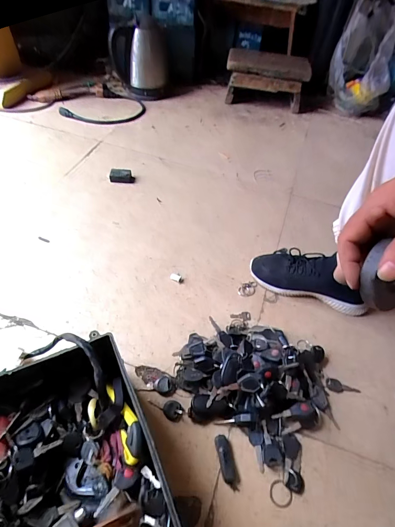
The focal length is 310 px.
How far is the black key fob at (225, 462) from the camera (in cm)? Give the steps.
Edges: (220, 434), (233, 490)
Actual size ≈ 8.5 cm
Apparent size = sqrt((233 - 220)^2 + (490 - 434)^2) = 57 px
Distance from the camera = focal length * actual size / apparent size = 310 * 8.5 / 57 = 46.2 cm
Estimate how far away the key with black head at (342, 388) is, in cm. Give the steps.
Edges: (327, 377), (359, 393)
Actual size ≈ 6.3 cm
Apparent size = sqrt((359 - 327)^2 + (393 - 377)^2) = 36 px
Distance from the camera = focal length * actual size / apparent size = 310 * 6.3 / 36 = 54.2 cm
